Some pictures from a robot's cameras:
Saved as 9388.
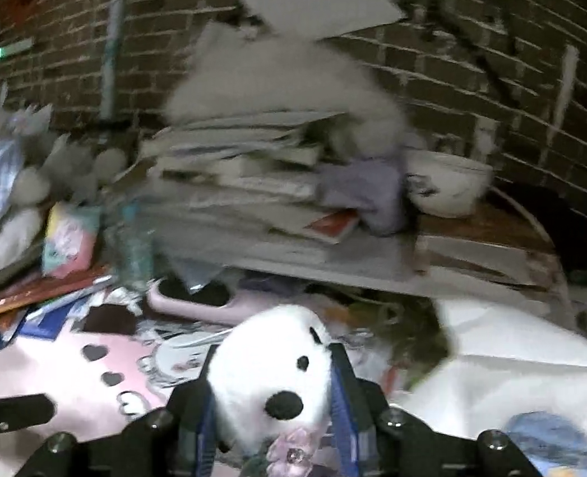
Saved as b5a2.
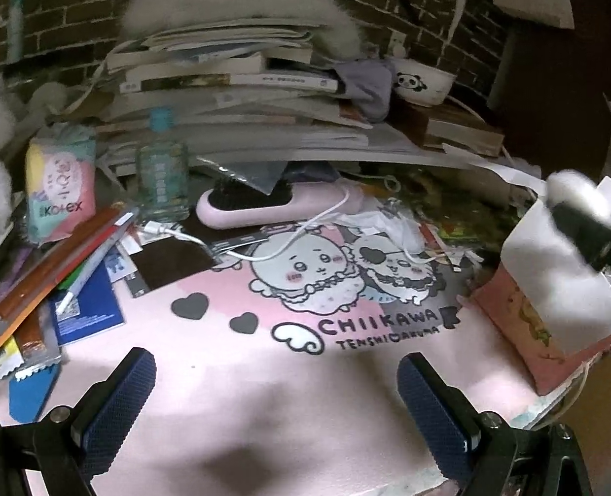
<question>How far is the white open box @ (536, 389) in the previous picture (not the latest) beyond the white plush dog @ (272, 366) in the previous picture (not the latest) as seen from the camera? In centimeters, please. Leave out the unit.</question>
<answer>5.9</answer>
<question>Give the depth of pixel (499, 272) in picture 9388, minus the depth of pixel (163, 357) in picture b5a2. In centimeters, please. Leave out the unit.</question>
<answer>13.7</answer>
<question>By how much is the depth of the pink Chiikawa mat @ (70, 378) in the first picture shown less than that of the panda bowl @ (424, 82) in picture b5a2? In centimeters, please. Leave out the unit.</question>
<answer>9.4</answer>
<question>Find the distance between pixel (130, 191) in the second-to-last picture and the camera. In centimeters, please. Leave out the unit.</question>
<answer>45.0</answer>
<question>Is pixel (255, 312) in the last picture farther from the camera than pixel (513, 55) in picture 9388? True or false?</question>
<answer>false</answer>
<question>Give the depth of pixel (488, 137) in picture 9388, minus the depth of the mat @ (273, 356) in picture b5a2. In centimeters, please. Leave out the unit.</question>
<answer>34.7</answer>
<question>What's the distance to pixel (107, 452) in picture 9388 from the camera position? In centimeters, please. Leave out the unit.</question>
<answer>6.4</answer>
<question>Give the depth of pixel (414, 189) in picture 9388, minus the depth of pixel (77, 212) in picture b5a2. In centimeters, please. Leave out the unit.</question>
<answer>15.6</answer>
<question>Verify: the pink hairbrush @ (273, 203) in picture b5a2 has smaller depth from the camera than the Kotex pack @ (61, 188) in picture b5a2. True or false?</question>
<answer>false</answer>
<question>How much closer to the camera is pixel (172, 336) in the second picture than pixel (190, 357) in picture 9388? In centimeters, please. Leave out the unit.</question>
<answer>12.6</answer>
